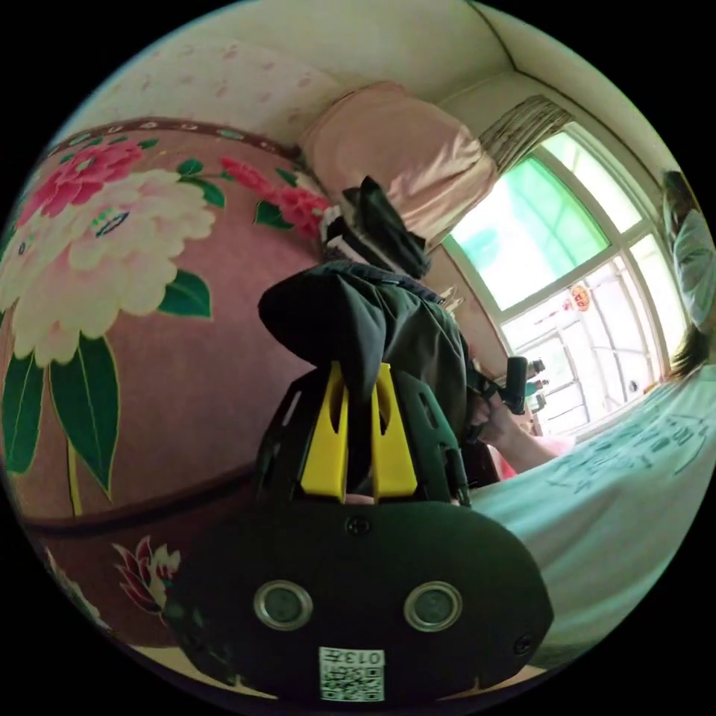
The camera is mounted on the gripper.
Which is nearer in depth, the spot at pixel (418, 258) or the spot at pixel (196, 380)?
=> spot at pixel (196, 380)
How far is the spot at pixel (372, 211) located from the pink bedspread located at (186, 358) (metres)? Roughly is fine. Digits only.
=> 0.59
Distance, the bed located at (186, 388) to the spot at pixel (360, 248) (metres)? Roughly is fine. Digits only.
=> 0.60
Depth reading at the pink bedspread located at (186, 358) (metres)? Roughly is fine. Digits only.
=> 0.25
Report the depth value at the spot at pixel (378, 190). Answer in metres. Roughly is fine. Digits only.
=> 0.54
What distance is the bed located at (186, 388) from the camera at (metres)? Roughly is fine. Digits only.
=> 0.24
